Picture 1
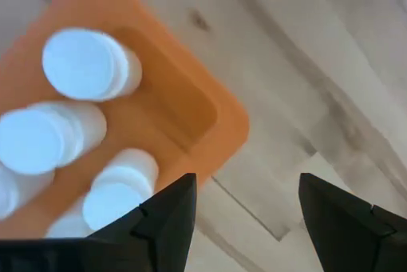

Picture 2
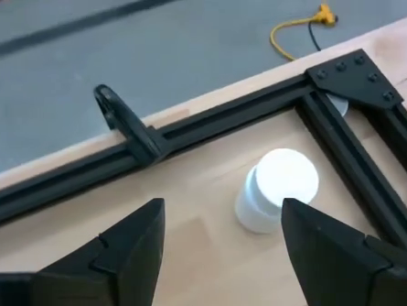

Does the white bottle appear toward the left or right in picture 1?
left
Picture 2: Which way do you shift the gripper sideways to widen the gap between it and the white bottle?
left
